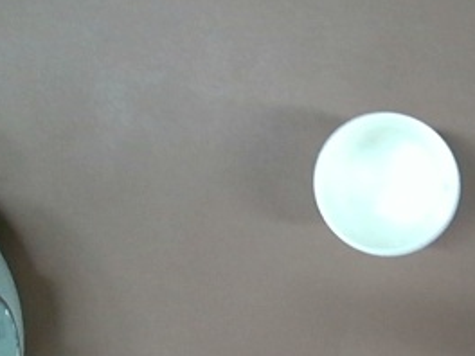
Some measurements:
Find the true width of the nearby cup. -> 3.1 inches.
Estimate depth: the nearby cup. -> 15.4 inches.
